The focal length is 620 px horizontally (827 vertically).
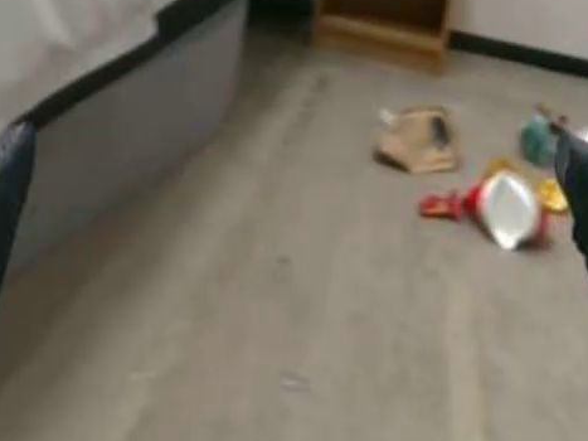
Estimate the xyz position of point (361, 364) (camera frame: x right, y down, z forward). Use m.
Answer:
(0.082, 0.132, 0.797)

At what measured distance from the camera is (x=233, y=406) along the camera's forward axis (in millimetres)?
698

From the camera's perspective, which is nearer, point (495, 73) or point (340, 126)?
point (340, 126)

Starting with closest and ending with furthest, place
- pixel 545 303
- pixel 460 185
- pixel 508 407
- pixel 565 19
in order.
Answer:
pixel 508 407 < pixel 545 303 < pixel 460 185 < pixel 565 19

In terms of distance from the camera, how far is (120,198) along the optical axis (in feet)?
3.17

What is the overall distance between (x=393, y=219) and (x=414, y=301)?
0.20m

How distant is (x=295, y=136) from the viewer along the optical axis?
129.5 centimetres

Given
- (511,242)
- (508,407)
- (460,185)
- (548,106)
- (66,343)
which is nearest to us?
(66,343)

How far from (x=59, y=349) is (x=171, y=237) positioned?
261mm

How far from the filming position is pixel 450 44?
206.9 cm

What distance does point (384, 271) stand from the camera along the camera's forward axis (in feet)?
3.18

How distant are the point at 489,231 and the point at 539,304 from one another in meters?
0.15

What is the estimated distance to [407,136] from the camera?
127.4cm

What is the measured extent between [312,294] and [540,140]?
0.73 m

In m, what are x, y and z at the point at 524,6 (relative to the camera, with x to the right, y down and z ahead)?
(0.720, -0.507, 1.993)

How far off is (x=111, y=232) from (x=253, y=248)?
0.707ft

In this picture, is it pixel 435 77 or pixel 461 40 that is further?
pixel 461 40

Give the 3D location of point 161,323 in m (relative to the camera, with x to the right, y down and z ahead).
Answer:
(-0.167, 0.097, 0.776)

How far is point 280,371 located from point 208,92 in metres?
0.56

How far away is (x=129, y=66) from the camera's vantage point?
2.862 ft

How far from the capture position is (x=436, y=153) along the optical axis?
1.30 meters

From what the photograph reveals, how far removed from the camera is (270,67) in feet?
5.31

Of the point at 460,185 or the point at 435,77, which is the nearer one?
the point at 460,185
